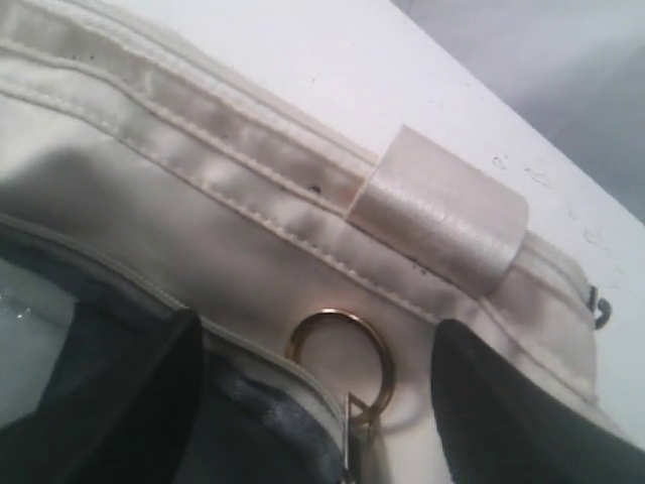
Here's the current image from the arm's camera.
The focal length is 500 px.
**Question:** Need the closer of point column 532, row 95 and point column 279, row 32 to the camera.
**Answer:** Point column 279, row 32

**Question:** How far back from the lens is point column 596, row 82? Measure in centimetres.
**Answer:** ~37.3 centimeters

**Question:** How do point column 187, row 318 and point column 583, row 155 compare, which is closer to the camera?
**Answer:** Point column 187, row 318

